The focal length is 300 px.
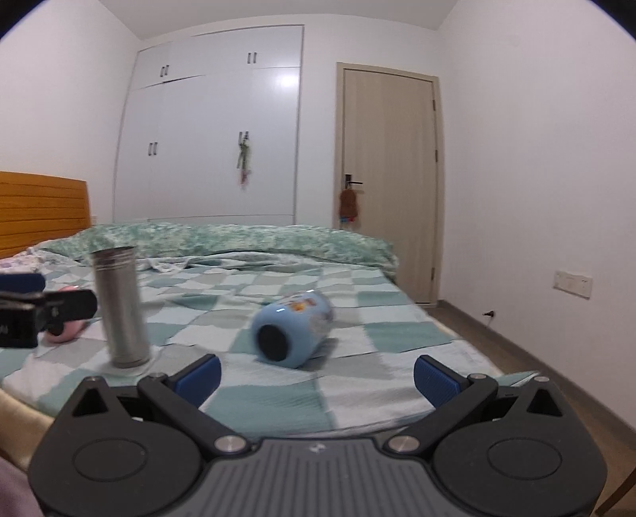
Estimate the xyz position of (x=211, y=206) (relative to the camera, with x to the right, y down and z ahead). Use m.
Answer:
(-0.908, -0.668, 2.272)

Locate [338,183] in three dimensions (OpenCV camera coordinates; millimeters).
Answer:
(136, -830, 2270)

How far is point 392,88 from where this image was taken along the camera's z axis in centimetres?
210.6

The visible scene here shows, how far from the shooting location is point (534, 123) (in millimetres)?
1094

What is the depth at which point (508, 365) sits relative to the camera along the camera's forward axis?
1346mm

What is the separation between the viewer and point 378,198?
7.547 ft

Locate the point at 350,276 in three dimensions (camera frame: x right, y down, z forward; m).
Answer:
(0.087, -0.029, 0.880)

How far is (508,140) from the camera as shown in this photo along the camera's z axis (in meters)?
1.365

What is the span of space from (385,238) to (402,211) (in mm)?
269

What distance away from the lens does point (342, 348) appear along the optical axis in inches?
15.48

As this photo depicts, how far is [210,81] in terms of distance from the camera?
2.044 metres

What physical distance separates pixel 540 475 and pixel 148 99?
125.93 inches

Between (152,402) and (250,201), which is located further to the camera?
(250,201)

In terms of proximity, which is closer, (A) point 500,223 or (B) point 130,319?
(B) point 130,319

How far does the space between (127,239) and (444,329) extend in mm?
1437

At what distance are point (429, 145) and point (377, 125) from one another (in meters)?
0.484

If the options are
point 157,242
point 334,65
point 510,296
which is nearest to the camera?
point 157,242

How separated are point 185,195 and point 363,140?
1.571m

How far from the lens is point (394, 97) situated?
6.971ft

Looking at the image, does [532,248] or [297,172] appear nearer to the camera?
[532,248]

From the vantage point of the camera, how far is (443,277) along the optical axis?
2.410 m

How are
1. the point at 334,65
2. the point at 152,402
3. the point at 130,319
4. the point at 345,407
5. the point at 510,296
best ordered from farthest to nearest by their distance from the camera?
the point at 334,65 → the point at 510,296 → the point at 130,319 → the point at 345,407 → the point at 152,402

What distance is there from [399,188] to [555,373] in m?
1.811
